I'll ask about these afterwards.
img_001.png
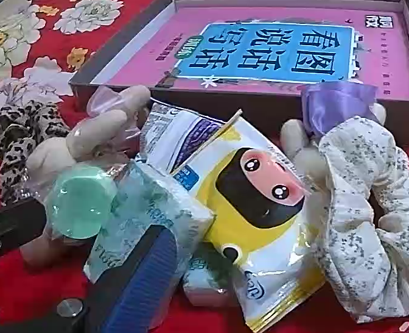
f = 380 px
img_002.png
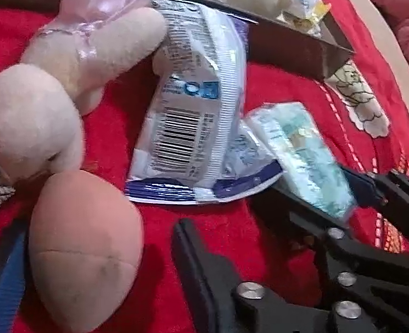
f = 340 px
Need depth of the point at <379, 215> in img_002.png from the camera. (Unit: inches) 9.8 inches.
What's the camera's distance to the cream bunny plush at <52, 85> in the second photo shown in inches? 3.7 inches.
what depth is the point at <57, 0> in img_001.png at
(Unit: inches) 21.7 inches.
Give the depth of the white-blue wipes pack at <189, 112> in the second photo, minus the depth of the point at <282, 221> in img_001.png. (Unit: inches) -1.3 inches.
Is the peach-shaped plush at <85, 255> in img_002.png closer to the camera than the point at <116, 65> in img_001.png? Yes.
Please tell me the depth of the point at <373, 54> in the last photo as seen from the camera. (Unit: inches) 16.8 inches.
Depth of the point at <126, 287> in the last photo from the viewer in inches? 4.0 inches.
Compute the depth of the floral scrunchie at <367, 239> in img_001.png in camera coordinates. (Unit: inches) 5.9 inches.
